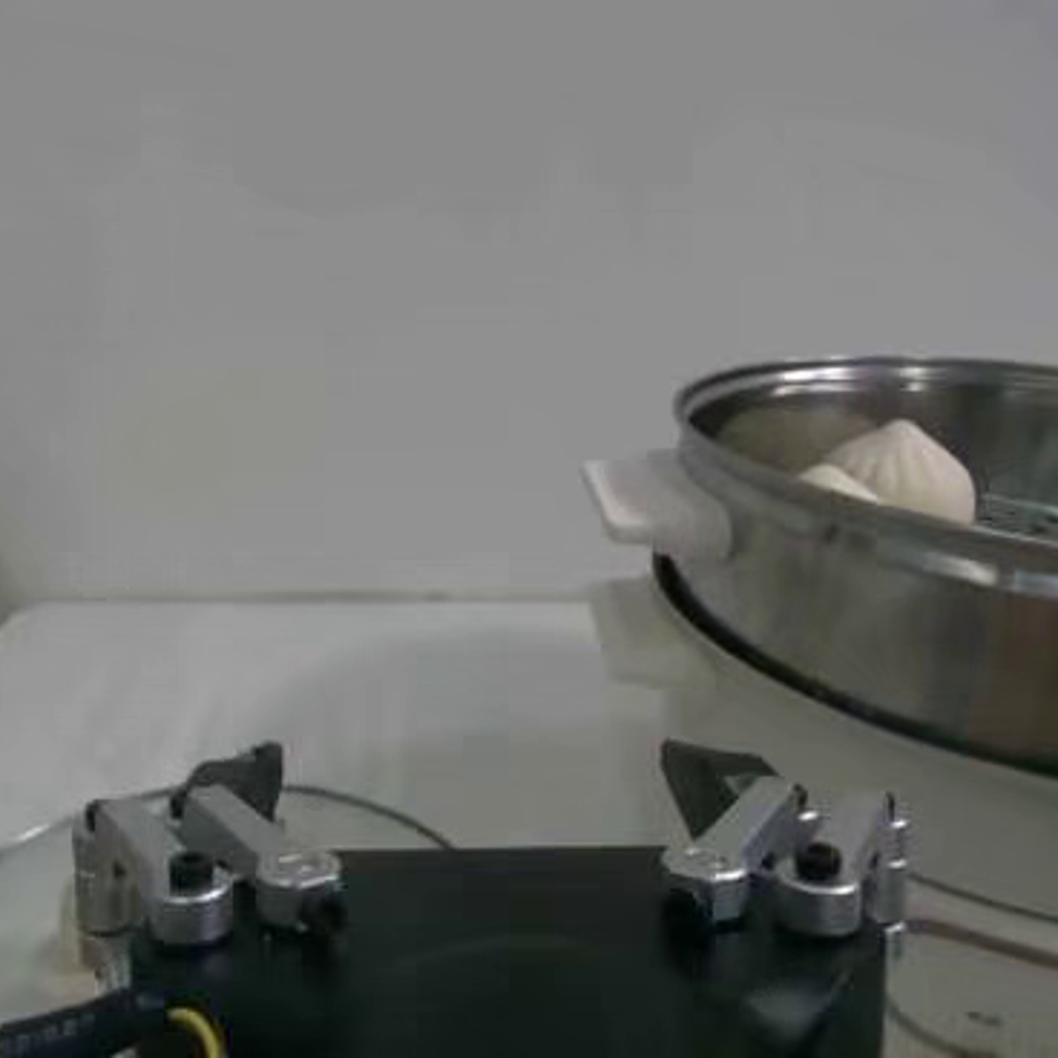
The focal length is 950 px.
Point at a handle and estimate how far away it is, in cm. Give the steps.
Pixel: (656, 507)
Endpoints: (596, 503), (717, 503)
Apparent span = 717 - 596 = 121 px
Physical span: about 4.6 cm
Distance from the camera = focal length * physical span / apparent span = 950 * 4.6 / 121 = 36.1 cm
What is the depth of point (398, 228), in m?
0.635
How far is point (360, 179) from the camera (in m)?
0.623
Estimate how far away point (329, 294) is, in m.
0.650
